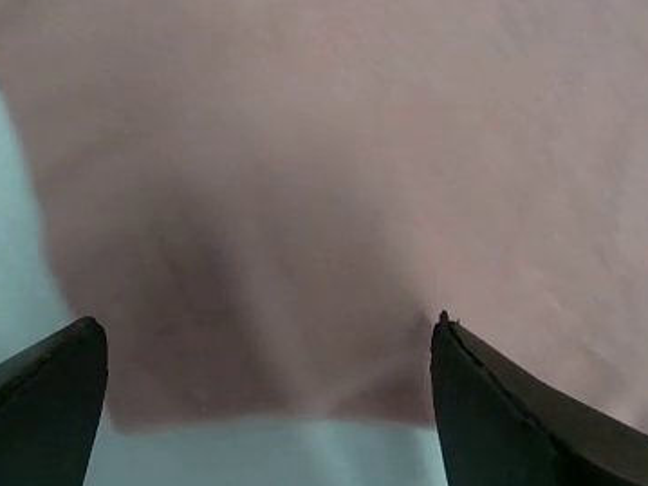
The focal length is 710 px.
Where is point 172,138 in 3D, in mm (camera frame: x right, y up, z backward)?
(-34, 24, -158)

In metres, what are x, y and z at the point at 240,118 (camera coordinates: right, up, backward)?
(-0.019, 0.028, -0.158)

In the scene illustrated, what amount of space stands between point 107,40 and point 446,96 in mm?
76

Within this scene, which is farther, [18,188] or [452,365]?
[18,188]

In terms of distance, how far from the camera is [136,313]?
0.17 meters

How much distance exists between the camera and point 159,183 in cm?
16.0

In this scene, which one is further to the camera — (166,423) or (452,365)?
(166,423)

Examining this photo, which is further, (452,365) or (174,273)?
(174,273)

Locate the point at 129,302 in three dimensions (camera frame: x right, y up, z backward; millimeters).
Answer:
(-46, -14, -164)

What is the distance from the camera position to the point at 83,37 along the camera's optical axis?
0.16 metres

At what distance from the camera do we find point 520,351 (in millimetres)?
166

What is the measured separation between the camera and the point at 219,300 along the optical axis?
16.4 centimetres

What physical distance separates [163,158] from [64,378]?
0.06 metres

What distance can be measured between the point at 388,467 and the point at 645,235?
0.08 meters

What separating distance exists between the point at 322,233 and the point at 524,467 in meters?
0.08

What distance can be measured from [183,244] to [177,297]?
0.01 metres

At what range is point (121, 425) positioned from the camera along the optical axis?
169 mm

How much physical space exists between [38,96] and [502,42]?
10.4 cm

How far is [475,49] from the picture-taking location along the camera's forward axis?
0.16 meters

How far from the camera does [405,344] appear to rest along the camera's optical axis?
6.51 inches

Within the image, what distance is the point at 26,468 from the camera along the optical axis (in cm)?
10.2
